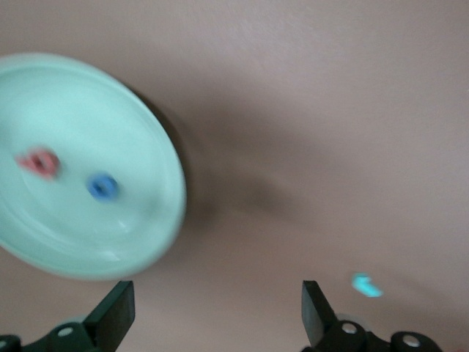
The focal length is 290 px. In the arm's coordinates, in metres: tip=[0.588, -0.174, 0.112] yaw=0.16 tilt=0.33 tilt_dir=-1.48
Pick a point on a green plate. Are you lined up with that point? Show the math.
Green plate: pixel (62, 106)
Going straight down, the gripper lands at: (228, 193)
Gap right in the picture: about -0.139 m
Gap up in the picture: about 0.084 m
Picture right, in the arm's axes = (cos(yaw), sin(yaw)) = (cos(0.16), sin(0.16)) = (0.987, 0.159)
Picture up, in the arm's axes = (-sin(yaw), cos(yaw)) = (-0.159, 0.987)
Move = gap right * picture right + gap up * picture up = -0.139 * (0.987, 0.159) + 0.084 * (-0.159, 0.987) = (-0.151, 0.061) m
New position = tip + move = (0.588, -0.174) + (-0.151, 0.061) = (0.437, -0.113) m
Length of the move = sqrt((-0.151)^2 + 0.061^2) = 0.163 m
Lined up (within 0.02 m)? 0.163 >= 0.02, so no
